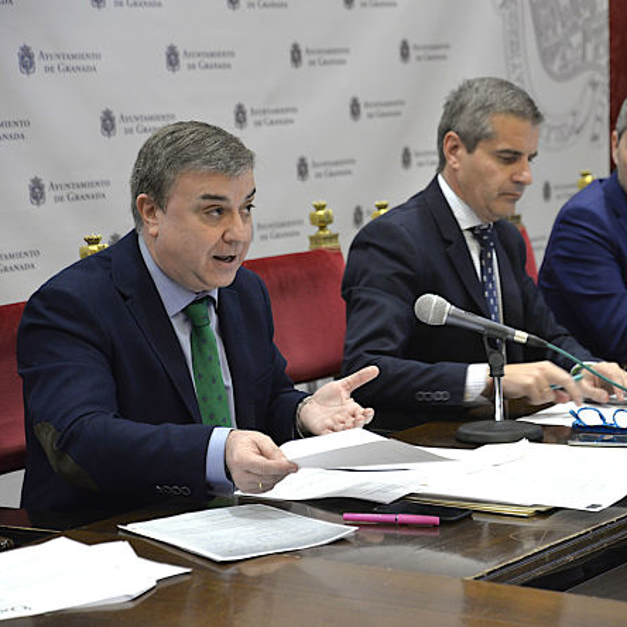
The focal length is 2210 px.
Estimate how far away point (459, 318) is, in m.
3.624
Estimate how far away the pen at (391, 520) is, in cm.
311.4
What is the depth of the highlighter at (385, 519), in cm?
311.4
